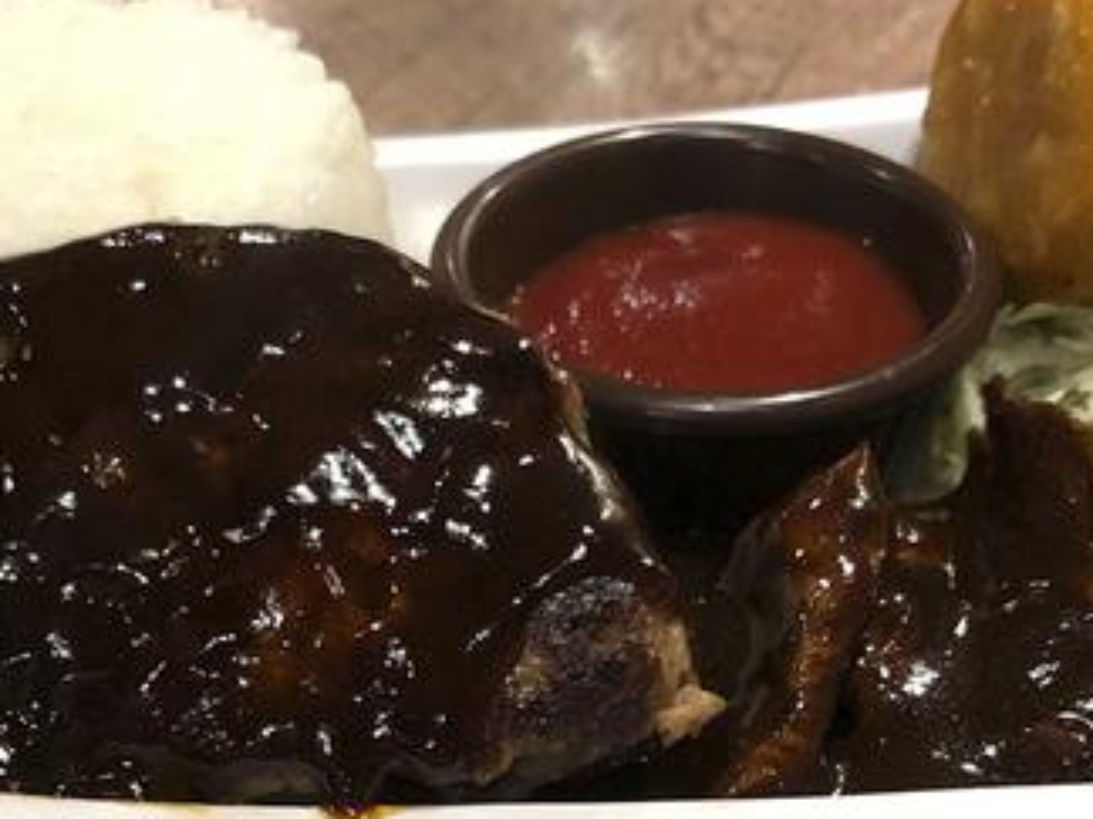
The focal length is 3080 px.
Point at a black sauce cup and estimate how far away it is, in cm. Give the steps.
Position in the image: (733, 176)
Opposite edges: (443, 224), (969, 352)
Size in the image = √((969 − 443)² + (352 − 224)²) = 541 px
Real size ≈ 6.3 cm
Distance from the camera = focal length × real size / size in the image = 3080 × 6.3 / 541 = 35.9 cm
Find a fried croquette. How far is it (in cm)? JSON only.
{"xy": [1084, 106], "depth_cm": 35.1}
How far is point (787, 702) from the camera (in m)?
0.300
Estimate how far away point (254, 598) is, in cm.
29.6
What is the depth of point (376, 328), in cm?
30.7
